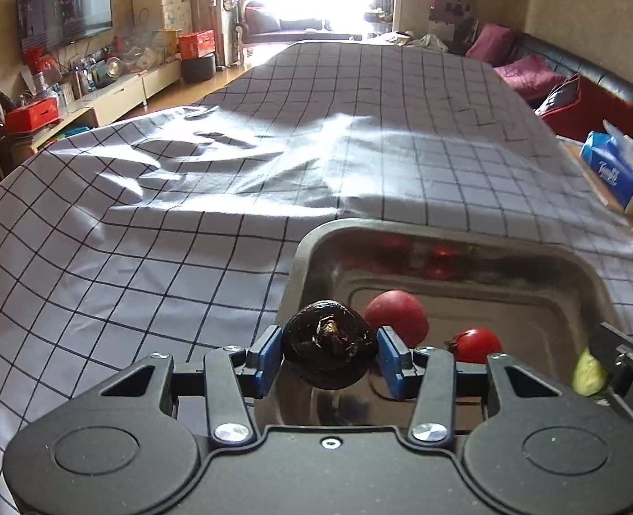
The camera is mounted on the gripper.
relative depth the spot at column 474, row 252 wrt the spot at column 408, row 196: -7 centimetres
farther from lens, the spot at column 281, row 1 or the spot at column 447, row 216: the spot at column 281, row 1
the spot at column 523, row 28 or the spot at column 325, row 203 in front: the spot at column 325, row 203
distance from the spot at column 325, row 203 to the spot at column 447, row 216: 11 centimetres
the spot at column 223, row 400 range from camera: 7 centimetres
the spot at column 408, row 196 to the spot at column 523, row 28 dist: 356 centimetres
